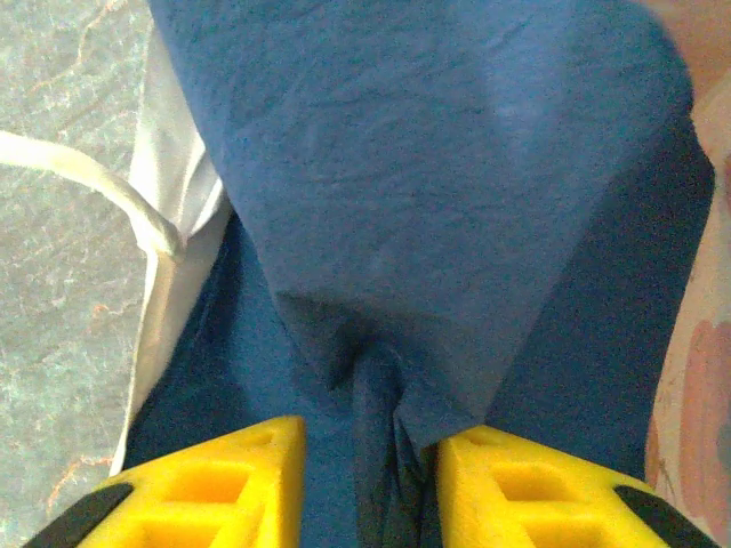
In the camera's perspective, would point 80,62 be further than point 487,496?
Yes

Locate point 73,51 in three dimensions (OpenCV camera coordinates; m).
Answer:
(-0.321, -0.237, 0.479)

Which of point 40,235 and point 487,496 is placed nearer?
point 487,496

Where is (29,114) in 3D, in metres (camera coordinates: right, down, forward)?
(-0.385, -0.176, 0.499)

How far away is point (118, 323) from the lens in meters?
0.439

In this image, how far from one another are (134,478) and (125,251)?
0.431m

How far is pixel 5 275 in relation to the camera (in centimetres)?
50.0

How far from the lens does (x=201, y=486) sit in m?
0.071

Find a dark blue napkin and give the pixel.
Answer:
(434, 171)

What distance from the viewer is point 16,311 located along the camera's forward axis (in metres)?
0.491

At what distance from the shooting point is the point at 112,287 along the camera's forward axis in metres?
0.444

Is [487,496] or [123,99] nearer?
[487,496]

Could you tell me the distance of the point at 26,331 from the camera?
0.484 meters

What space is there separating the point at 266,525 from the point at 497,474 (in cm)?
3.5

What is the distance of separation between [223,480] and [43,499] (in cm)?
54.5

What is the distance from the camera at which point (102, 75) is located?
0.463m

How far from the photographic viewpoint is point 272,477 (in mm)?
67

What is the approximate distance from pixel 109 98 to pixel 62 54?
95 mm
